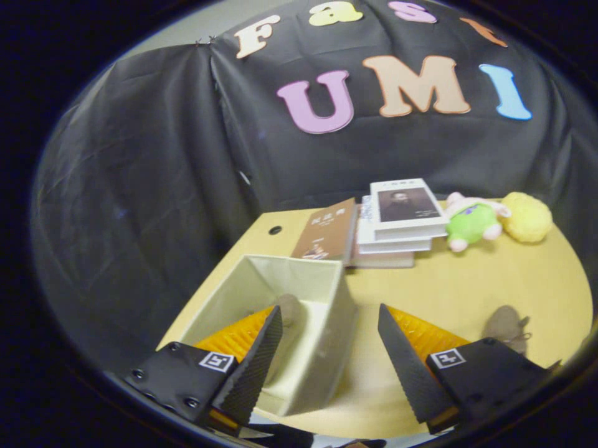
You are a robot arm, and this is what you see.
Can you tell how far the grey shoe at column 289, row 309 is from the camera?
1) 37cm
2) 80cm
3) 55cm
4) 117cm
1) 37cm
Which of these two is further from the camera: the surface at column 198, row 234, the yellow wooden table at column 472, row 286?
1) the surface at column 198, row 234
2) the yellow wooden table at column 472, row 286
1) the surface at column 198, row 234
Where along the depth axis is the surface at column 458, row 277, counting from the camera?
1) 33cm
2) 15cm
1) 33cm
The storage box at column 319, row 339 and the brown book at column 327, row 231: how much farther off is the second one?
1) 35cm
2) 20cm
1) 35cm
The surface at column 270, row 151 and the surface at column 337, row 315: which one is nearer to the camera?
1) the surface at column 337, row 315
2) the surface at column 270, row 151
1) the surface at column 337, row 315
